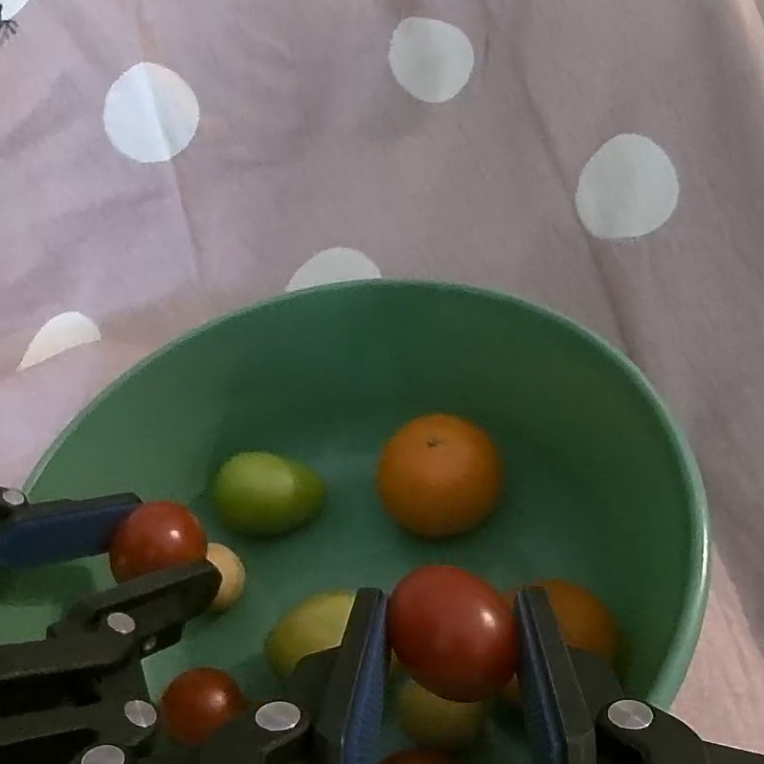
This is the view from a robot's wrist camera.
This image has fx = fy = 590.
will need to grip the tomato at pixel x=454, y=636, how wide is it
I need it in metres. The tomato at pixel x=454, y=636: about 0.029 m.
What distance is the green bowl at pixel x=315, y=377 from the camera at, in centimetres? Roughly 23.1 cm from the viewpoint.
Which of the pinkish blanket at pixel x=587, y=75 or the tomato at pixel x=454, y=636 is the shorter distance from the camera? The tomato is closer to the camera.
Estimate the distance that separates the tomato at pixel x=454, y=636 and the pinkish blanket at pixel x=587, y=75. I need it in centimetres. About 35.3 cm, straight-line.
